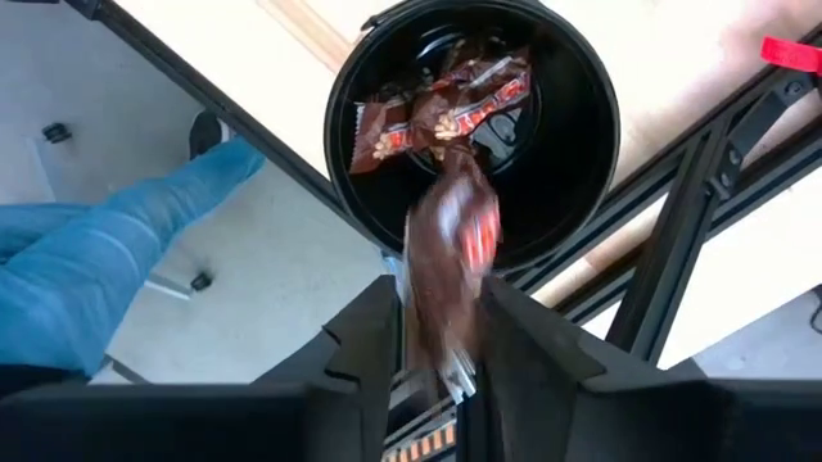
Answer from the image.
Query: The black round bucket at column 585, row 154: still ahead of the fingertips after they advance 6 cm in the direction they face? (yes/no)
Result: yes
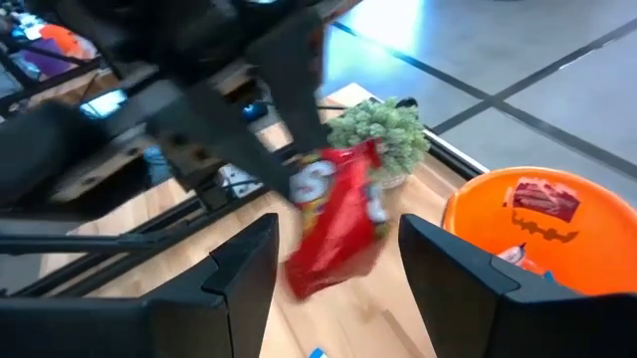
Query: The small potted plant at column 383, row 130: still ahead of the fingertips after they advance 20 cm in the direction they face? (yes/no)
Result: yes
